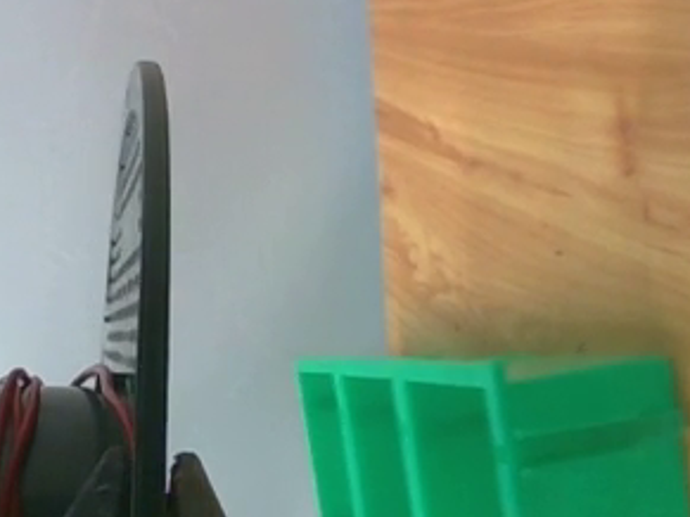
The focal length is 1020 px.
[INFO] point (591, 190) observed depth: 470 mm.
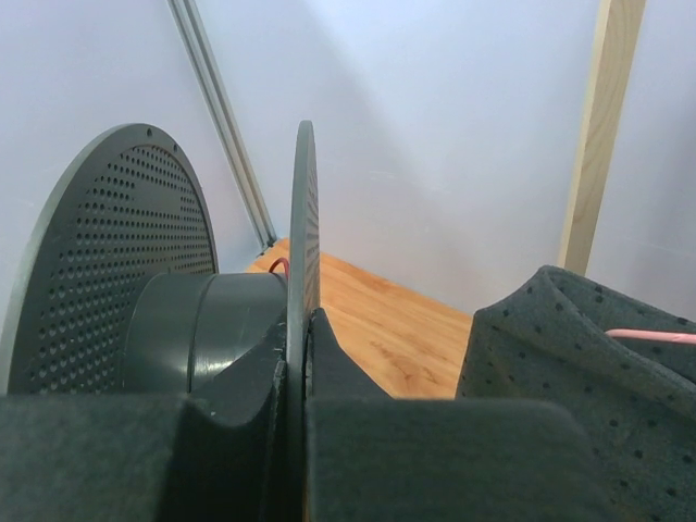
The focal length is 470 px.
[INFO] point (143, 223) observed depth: 159 mm.
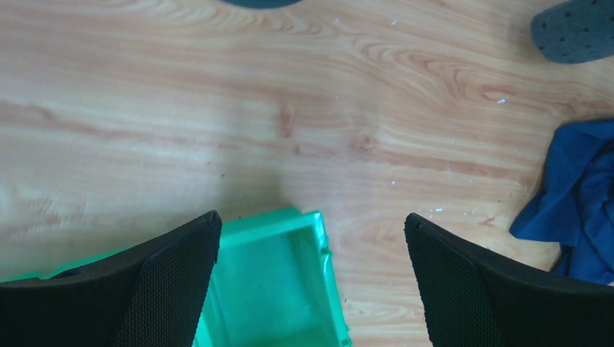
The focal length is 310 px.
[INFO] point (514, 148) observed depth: 389 mm.
